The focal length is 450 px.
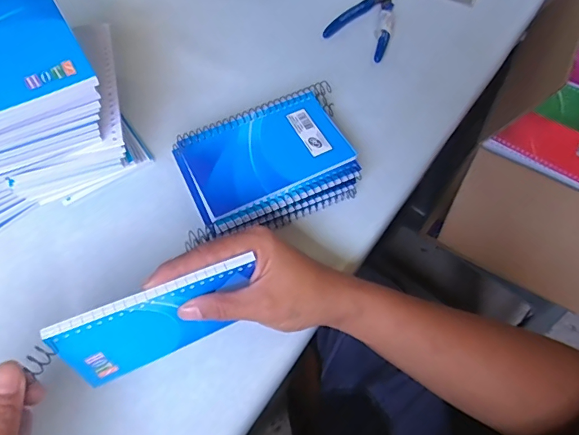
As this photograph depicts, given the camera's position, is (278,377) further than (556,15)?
No

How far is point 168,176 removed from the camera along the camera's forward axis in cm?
39.5

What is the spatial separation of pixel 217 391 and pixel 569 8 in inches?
23.55

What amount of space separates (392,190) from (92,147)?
259 millimetres

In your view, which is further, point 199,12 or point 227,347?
point 199,12

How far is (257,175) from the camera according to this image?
36.8 cm

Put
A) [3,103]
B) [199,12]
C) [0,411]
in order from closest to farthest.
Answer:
[0,411]
[3,103]
[199,12]

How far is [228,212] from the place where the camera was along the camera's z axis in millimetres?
356

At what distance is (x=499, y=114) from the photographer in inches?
26.46

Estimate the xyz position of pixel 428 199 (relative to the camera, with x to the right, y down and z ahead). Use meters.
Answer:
(0.259, -0.035, 0.843)

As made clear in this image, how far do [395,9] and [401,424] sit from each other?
1.445ft

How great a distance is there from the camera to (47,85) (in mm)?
279

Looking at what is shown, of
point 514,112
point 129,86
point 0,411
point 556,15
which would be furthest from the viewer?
point 514,112

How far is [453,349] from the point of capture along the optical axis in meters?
0.321

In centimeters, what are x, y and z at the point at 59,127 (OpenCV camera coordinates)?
(-15.9, -6.2, 30.9)

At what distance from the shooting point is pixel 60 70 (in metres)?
0.284

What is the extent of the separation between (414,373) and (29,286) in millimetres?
302

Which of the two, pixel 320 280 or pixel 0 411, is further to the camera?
pixel 320 280

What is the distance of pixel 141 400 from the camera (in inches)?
12.69

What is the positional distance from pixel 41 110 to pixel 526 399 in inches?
14.81

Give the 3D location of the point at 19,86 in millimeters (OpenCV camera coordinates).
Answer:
(-168, -82, 277)

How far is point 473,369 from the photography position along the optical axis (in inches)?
12.72

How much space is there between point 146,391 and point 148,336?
0.045 meters
